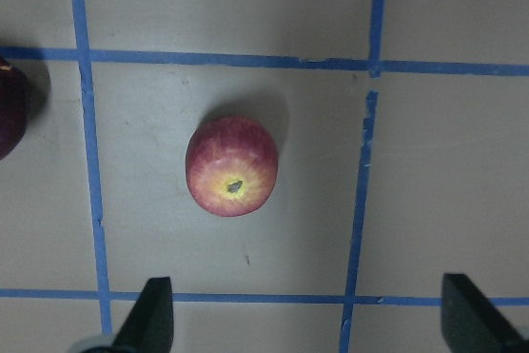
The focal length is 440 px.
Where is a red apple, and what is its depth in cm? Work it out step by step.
Pixel: (232, 152)
Edges: (231, 117), (231, 216)
Size in the image = 216 - 117 = 99 px
Physical size ≈ 7.7 cm
Distance from the camera = focal length · physical size / size in the image = 440 · 7.7 / 99 = 34.2 cm
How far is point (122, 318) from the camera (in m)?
0.44
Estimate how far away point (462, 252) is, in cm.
43.0
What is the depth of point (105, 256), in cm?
42.0
